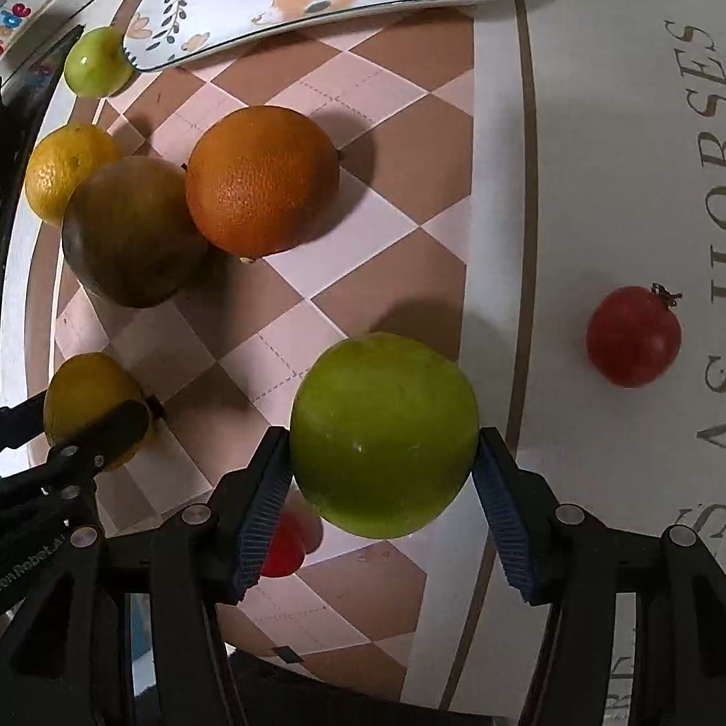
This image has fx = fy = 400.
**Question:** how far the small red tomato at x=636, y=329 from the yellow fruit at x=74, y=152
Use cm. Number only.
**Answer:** 25.3

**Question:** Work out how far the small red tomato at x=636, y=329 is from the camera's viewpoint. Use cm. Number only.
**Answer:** 10.1

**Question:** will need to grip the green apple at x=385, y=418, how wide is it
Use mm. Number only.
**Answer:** 49

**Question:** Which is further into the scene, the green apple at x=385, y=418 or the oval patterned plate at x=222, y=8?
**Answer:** oval patterned plate

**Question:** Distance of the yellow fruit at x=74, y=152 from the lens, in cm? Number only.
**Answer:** 14.6

